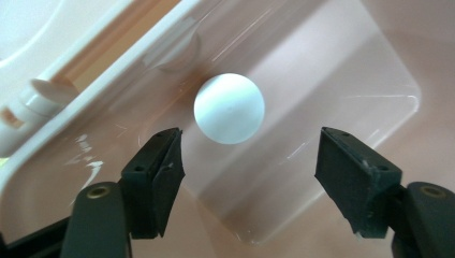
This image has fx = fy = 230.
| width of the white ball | 40mm. |
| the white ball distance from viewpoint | 132mm. |
